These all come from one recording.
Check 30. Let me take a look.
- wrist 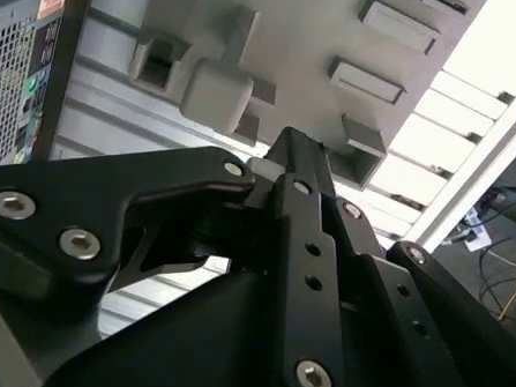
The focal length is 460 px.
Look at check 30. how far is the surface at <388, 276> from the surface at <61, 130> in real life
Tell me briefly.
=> roughly 36.2 cm
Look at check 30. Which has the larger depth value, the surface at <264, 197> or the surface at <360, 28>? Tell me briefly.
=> The surface at <360, 28>, it's more distant.
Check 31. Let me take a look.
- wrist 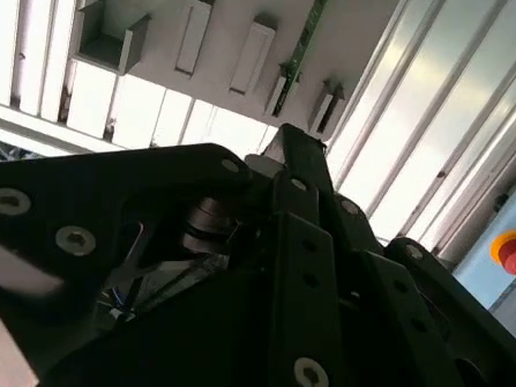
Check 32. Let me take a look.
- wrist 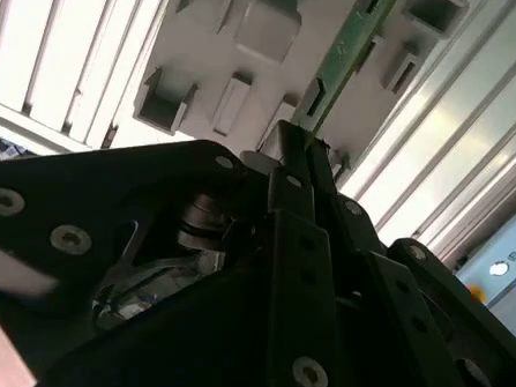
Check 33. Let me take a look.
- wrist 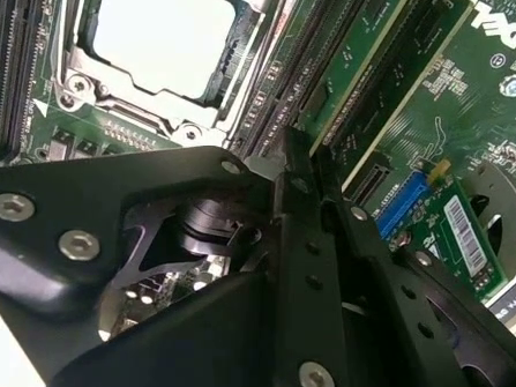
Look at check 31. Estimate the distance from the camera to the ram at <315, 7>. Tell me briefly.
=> Around 31.2 cm.
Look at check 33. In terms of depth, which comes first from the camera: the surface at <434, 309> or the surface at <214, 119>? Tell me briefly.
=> I'd say the surface at <434, 309>.
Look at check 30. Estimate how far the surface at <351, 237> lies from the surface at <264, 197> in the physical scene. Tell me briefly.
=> Around 2.5 cm, point to point.
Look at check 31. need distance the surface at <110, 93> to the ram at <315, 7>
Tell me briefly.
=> Approximately 17.5 cm.
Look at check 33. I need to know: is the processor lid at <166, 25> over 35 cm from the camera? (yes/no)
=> no
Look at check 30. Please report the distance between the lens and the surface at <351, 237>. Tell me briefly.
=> 11.5 cm from the camera.
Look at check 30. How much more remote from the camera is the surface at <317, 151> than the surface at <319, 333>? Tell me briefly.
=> The gap is 8.6 cm.
